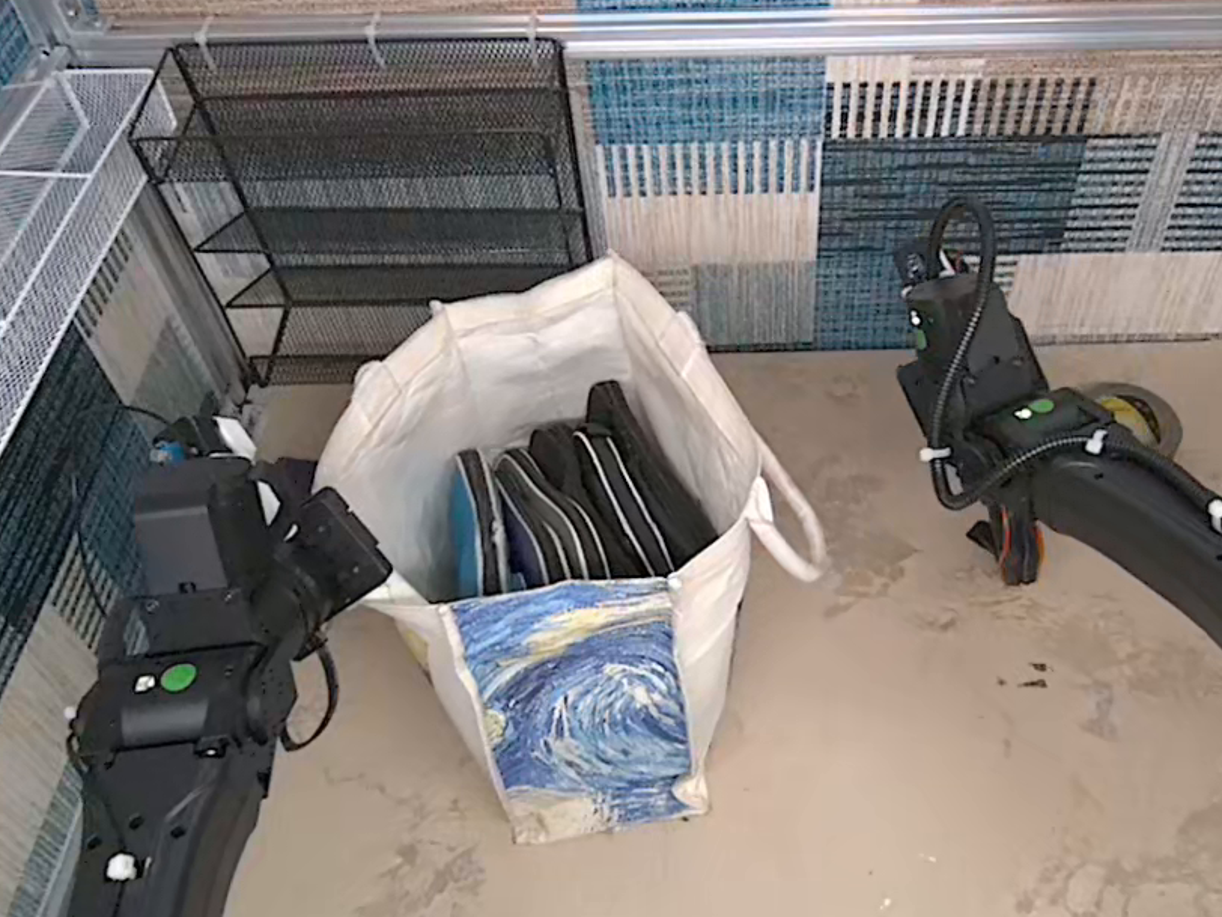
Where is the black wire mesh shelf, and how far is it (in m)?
(330, 190), 1.102 m
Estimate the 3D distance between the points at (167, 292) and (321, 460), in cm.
47.1
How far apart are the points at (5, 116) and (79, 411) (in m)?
0.25
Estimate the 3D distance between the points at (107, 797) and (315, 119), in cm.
72.5
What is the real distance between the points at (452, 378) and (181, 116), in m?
0.33
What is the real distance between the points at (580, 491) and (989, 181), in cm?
51.8
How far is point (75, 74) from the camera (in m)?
0.94
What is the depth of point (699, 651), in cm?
79.9
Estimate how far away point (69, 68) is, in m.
0.94
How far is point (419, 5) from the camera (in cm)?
95.3
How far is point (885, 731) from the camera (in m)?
0.95
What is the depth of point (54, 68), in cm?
91.8
